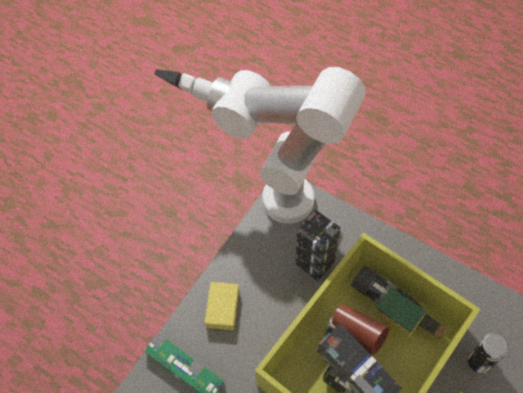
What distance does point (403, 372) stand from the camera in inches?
56.55

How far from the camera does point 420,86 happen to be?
261.1 cm

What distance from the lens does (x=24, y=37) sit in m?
2.803

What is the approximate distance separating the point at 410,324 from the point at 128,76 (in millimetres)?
1735

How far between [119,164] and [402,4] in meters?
1.420

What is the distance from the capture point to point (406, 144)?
2472mm

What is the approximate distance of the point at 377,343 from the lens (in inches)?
54.39

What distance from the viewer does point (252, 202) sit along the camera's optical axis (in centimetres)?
236.3

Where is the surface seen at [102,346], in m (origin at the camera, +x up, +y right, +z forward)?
(-0.491, -0.520, 2.110)

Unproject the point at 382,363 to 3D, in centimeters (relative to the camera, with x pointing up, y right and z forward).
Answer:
(-37.3, 27.1, 144.8)

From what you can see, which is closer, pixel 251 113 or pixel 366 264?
pixel 251 113

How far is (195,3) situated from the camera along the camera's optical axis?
2.877m

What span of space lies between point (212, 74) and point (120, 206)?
694 millimetres

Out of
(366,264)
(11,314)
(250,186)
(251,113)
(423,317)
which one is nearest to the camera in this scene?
(251,113)

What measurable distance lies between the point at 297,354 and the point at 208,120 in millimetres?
1307

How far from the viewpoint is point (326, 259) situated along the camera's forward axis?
148.6cm

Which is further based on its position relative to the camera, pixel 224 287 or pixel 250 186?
pixel 250 186

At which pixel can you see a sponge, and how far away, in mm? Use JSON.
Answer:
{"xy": [221, 306], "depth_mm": 1484}
